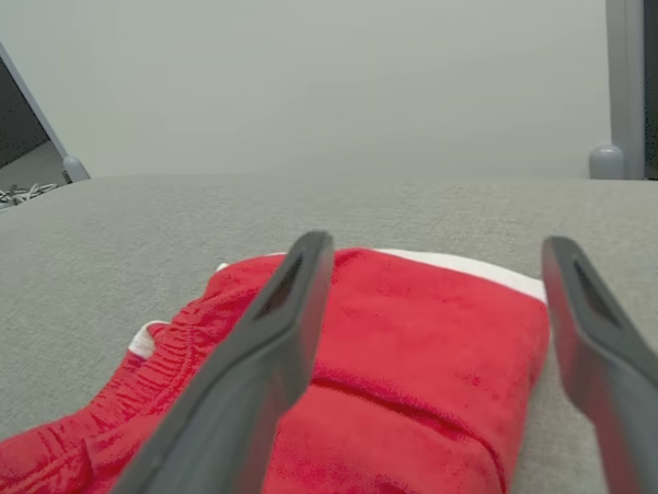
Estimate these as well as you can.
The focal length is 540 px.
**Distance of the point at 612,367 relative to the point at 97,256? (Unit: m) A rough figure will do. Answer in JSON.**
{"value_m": 0.39}

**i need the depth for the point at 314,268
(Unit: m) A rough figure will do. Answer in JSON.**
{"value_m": 0.10}

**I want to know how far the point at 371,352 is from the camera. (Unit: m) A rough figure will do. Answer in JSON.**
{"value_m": 0.17}

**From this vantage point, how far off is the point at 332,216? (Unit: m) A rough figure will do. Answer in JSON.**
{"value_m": 0.36}

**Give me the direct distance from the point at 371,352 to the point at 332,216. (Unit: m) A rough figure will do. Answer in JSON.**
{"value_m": 0.20}

